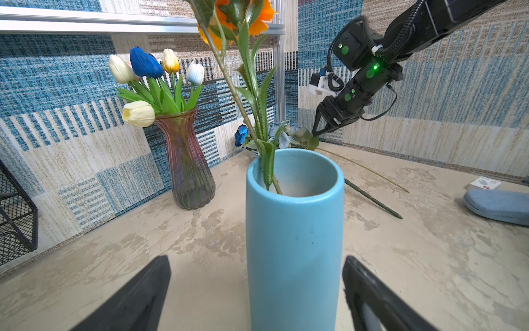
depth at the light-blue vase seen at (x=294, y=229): 11.3 centimetres
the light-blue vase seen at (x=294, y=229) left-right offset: right by 2.6 centimetres
